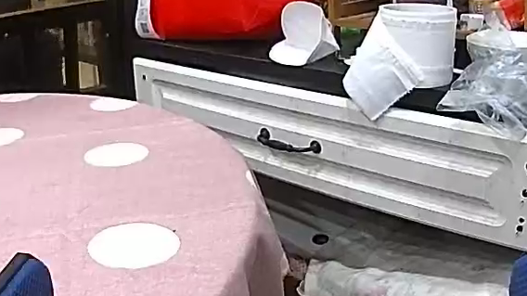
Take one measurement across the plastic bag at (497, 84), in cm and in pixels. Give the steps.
Physical size ≈ 8.3 cm
Endpoints: (483, 122), (511, 50)
Apparent size = √((511 − 483)² + (122 − 50)²) = 77 px
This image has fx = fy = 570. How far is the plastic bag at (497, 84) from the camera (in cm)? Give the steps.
Distance = focal length × physical size ÷ apparent size = 570 × 8.3 ÷ 77 = 61.4 cm
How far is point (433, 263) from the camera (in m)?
0.776
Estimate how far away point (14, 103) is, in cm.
79.6
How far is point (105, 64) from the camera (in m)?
1.653
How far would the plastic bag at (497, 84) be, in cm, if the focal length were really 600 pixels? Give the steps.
Distance = focal length × physical size ÷ apparent size = 600 × 8.3 ÷ 77 = 64.7 cm
